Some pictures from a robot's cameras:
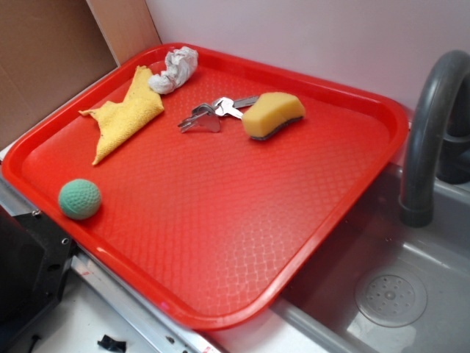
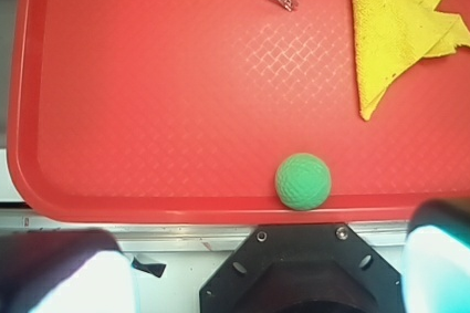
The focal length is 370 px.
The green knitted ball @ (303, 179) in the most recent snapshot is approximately 3.9 centimetres in width.
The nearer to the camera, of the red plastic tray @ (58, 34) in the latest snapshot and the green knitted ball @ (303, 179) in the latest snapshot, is the green knitted ball.
